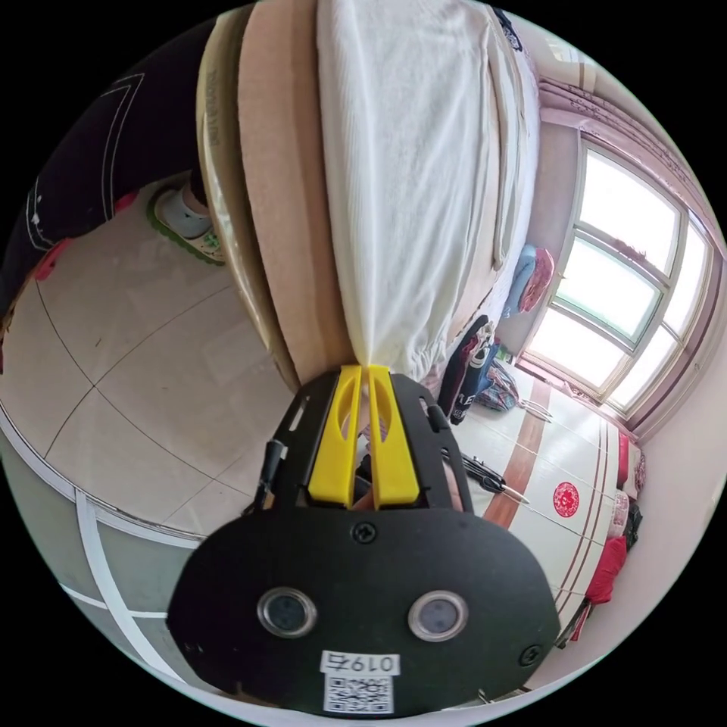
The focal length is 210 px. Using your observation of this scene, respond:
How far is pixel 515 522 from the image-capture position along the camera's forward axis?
121.0cm

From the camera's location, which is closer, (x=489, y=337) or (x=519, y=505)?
(x=489, y=337)

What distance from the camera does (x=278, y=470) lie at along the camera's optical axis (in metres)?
0.065

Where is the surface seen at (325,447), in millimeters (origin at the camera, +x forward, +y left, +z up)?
(73, 15, -29)

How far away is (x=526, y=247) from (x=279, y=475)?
97.55 inches

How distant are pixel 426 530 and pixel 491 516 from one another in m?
1.946

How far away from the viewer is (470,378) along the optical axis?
2.360ft

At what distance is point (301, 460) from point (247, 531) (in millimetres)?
30

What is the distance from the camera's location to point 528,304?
1743mm

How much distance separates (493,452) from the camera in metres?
1.698

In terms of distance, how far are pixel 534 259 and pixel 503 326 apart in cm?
123.7

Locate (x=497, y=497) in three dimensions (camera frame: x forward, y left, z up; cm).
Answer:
(138.7, -110.0, -109.0)

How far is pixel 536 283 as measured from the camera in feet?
5.162

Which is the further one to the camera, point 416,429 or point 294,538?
point 416,429

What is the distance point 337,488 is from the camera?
0.061 metres

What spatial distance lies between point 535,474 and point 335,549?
2374mm

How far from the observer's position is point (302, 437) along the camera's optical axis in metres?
0.076

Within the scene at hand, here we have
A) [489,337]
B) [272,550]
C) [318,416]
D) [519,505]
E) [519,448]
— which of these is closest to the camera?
[272,550]

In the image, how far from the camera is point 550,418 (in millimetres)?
1901

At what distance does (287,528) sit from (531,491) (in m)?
2.282

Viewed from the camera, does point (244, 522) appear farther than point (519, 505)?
No

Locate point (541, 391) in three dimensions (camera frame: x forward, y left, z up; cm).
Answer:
(218.7, -225.6, -30.1)

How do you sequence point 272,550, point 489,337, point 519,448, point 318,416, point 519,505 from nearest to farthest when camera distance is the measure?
point 272,550 < point 318,416 < point 489,337 < point 519,505 < point 519,448
